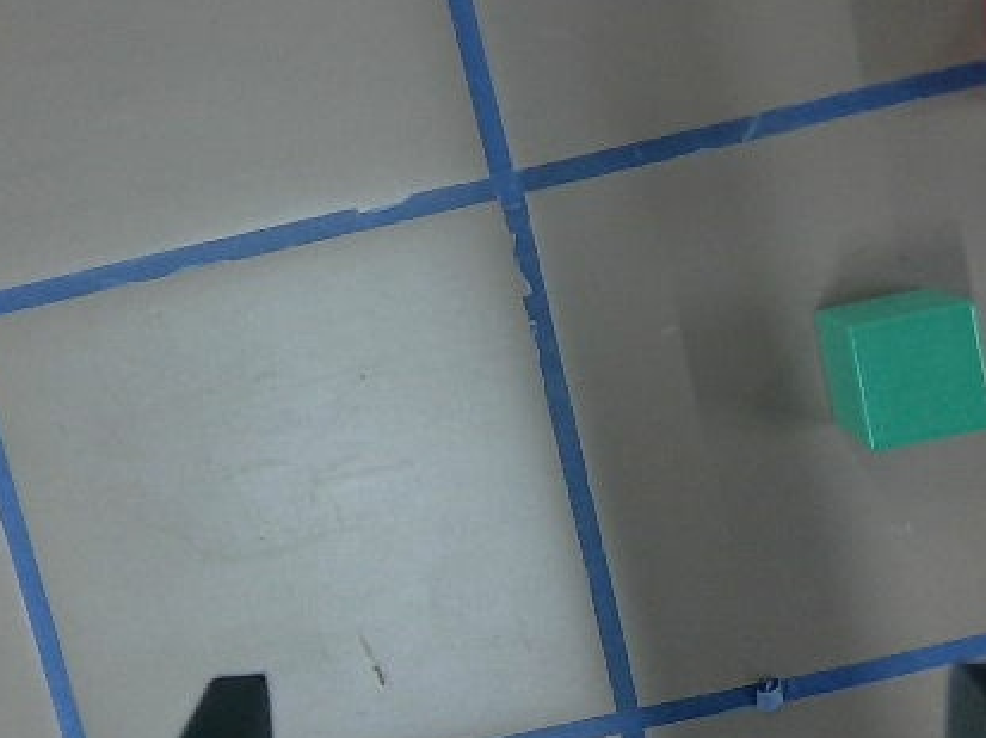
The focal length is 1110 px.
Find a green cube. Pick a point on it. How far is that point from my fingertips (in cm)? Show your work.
Where the fingertips would meet: at (600, 693), depth ≈ 16.0 cm
Green cube: at (903, 361), depth ≈ 41.3 cm
Forward = object depth - fingertip depth = 41.3 - 16.0 = 25.3 cm
Right of the fingertips ≈ 13.3 cm
Down from the fingertips ≈ -3.3 cm
Distance = sqrt(forward^2 + right^2 + down^2) = sqrt(25.3^2 + 13.3^2 + (-3.3)^2) = 28.8 cm
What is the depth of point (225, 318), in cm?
46.3
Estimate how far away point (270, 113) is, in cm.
45.3
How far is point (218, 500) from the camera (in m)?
0.473
